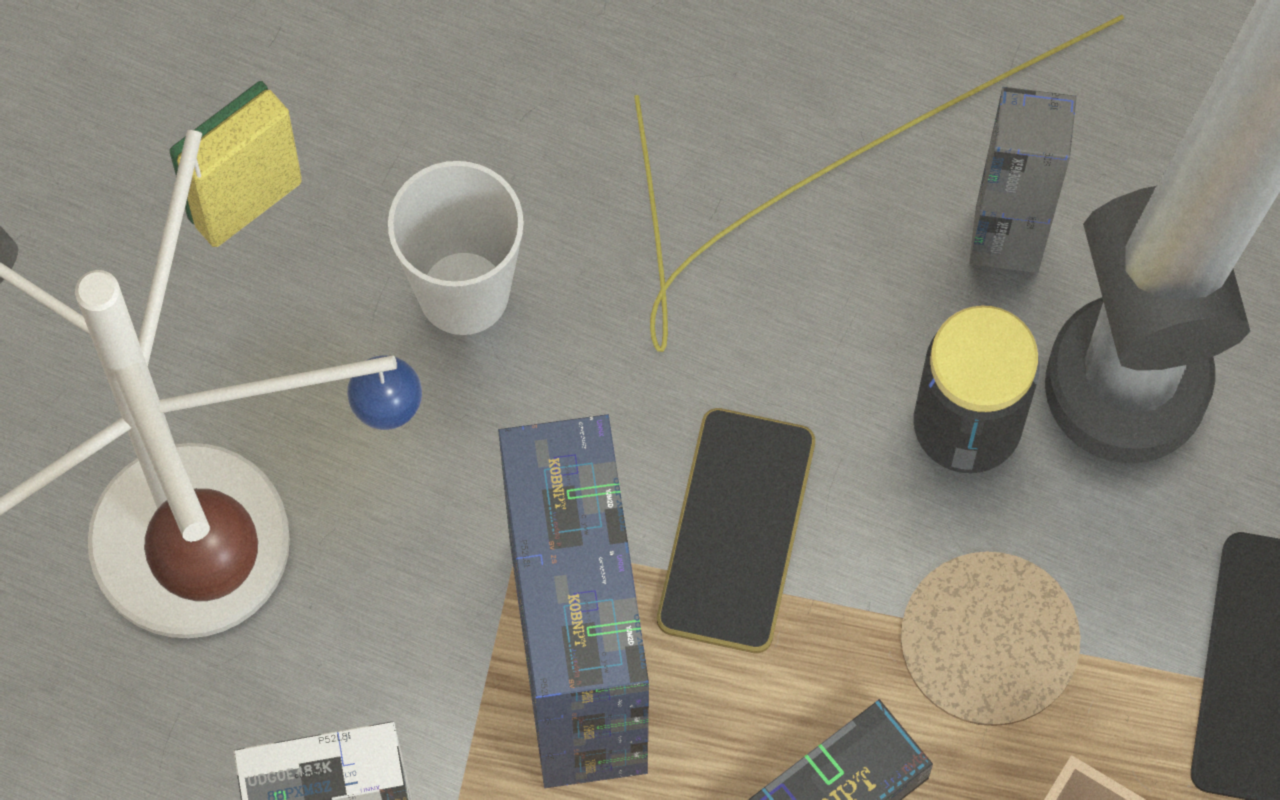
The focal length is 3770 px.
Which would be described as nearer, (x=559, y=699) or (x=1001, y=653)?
(x=559, y=699)

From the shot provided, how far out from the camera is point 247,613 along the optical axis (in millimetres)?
2192

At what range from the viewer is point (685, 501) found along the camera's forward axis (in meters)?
2.22

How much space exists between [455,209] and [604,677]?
367mm

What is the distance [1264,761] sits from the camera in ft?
7.10

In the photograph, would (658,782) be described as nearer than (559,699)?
No

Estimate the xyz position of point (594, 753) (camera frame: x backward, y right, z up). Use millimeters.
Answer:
(-2107, -25, -198)

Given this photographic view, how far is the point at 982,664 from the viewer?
2188mm

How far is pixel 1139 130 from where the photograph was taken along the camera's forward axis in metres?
2.31

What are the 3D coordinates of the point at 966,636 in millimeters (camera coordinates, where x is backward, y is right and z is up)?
(-2194, 190, -138)

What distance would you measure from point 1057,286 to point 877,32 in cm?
19.8

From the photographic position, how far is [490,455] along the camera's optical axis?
88.04 inches

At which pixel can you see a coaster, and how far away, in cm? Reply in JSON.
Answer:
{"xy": [990, 638], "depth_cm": 219.3}

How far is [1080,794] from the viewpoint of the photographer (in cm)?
208.5

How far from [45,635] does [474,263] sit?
0.34 metres

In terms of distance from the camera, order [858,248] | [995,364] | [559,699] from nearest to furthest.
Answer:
[559,699], [995,364], [858,248]

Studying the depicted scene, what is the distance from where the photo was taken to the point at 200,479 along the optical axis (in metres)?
2.22

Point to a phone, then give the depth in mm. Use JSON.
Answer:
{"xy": [736, 530], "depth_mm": 2211}

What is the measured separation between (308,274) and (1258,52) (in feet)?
2.29
